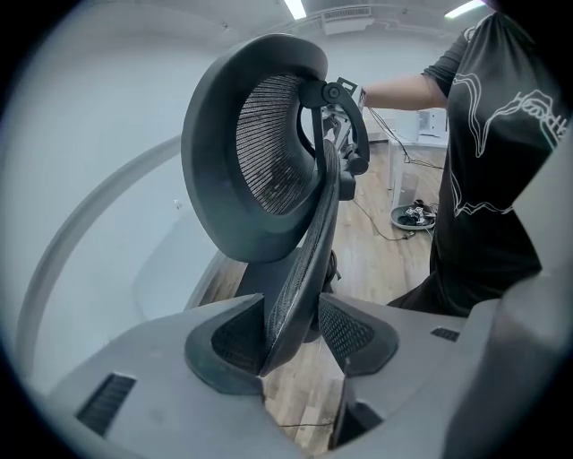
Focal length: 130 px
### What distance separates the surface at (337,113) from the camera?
0.263 meters.

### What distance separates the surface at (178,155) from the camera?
1.099 meters.

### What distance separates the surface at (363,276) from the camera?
0.934 meters.

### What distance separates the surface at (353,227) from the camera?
1.284 meters.

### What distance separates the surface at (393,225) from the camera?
1.109 meters.

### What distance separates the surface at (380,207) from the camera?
1.320 meters.

